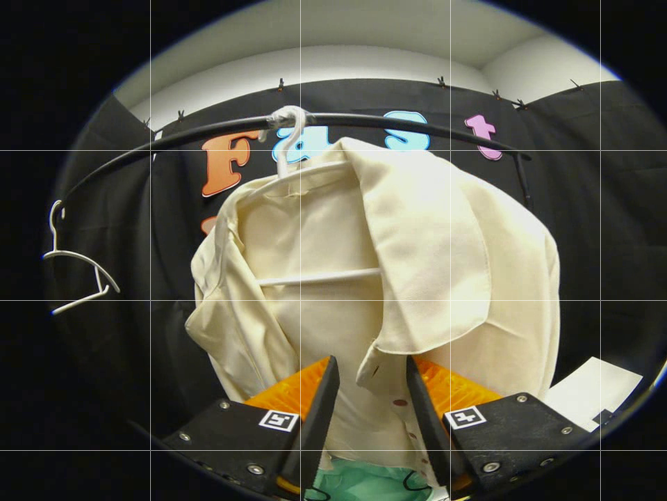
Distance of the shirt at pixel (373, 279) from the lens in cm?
The shirt at pixel (373, 279) sits about 15.9 centimeters away.
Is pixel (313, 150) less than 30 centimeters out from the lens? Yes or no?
no
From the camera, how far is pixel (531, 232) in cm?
Depth: 8.6 centimeters.
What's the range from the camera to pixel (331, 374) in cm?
It's about 12.5 centimeters away.
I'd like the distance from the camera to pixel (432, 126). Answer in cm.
23.1 centimeters from the camera.
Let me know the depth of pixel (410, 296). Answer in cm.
Maybe 9.7 centimeters.
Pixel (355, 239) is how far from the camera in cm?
Depth: 16.8 centimeters.
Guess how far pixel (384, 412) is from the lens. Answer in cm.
It's roughly 19.0 centimeters from the lens.
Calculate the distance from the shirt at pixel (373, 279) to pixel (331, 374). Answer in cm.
Best guess: 8.3 centimeters.
